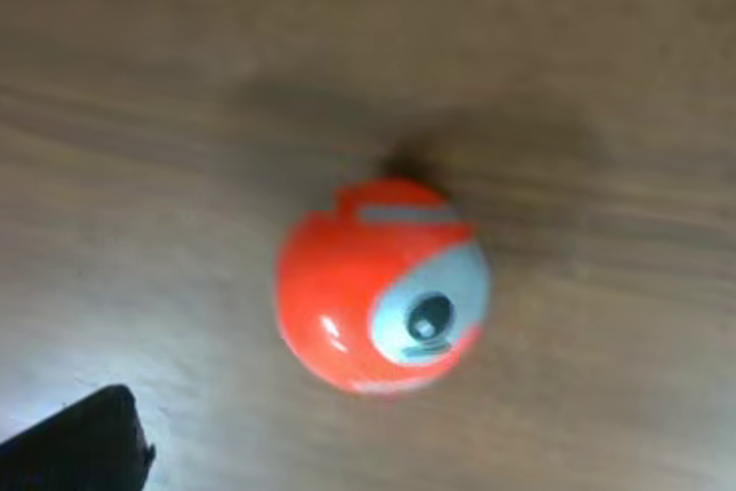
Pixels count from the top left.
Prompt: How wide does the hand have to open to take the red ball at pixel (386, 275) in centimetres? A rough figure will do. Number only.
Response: 5

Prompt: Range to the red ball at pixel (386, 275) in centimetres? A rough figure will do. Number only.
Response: 16

